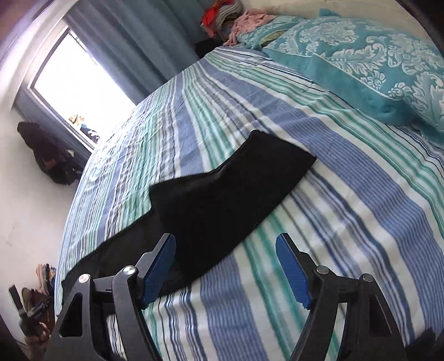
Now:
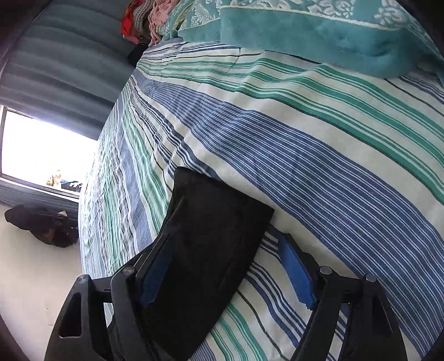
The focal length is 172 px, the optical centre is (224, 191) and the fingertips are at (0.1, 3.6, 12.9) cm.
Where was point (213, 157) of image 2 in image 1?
[283, 132]
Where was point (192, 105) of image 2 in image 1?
[268, 102]
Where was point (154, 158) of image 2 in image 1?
[225, 123]
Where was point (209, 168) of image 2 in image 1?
[279, 136]
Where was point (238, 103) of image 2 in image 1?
[305, 111]
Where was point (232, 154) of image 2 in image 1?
[296, 134]
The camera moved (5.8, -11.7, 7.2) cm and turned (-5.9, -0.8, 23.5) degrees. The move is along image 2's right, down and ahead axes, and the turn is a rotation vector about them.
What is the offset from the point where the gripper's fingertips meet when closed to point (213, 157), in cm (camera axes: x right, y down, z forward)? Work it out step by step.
In image 1: (283, 132)
Lens distortion: too large to triangulate
Depth by eye ≈ 17.1 cm
Right of the camera = (x - centre x) × depth / focal length = (213 - 224) × 17.1 / 172 = -1.1 cm
Down from the camera = (y - centre y) × depth / focal length = (157 - 191) × 17.1 / 172 = -3.4 cm
Offset = (right, down, depth) - fingertips = (-1.1, -3.4, 17.1) - (0.1, 3.6, 12.9) = (-1.2, -7.0, 4.2) cm
Would the fingertips close on that exact spot? no
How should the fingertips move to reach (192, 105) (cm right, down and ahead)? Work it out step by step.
In image 1: (268, 102)
Lens distortion: too large to triangulate
Depth by eye ≈ 22.9 cm
Right of the camera ≈ -4.8 cm
Down from the camera ≈ -12.8 cm
Offset = (right, down, depth) - fingertips = (-4.8, -12.8, 22.9) - (0.1, 3.6, 12.9) = (-4.9, -16.4, 10.0) cm
Would the fingertips close on that exact spot? no
